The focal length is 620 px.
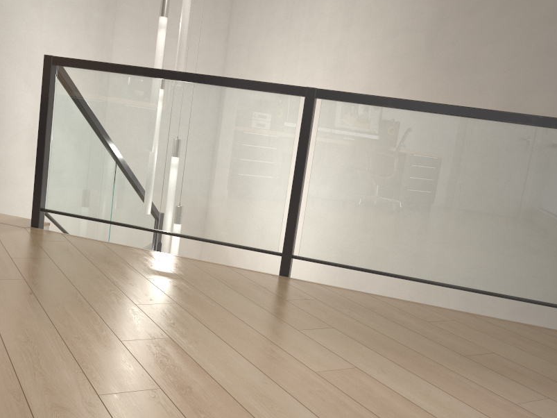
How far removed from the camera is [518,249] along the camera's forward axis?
304 cm

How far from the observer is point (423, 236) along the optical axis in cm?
314

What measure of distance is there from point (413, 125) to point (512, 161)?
501 millimetres

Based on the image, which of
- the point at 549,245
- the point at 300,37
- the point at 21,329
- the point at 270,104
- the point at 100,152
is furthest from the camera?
the point at 300,37

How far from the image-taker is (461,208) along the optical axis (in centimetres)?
309

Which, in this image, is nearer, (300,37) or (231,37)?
(300,37)

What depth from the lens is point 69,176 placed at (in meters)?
3.56

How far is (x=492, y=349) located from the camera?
8.35 feet

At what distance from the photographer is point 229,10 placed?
21.7 feet

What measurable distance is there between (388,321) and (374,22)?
2.69m

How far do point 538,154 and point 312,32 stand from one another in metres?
2.81

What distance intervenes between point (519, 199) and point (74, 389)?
2.27 metres

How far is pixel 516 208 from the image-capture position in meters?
3.03

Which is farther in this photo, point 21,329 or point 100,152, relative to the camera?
point 100,152

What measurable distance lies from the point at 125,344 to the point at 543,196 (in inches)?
82.5

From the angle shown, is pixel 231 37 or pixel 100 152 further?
pixel 231 37

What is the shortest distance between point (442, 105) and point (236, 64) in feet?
12.4

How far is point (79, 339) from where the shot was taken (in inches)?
78.7

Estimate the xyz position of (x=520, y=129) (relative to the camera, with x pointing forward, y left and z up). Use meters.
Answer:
(2.99, -1.16, 0.38)

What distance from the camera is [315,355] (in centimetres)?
218

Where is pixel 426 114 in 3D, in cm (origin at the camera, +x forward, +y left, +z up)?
(308, -74, 47)

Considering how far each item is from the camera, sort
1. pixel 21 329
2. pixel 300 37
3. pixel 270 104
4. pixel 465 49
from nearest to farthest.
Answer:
pixel 21 329, pixel 270 104, pixel 465 49, pixel 300 37

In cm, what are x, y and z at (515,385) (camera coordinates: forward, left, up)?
(216, -83, -62)
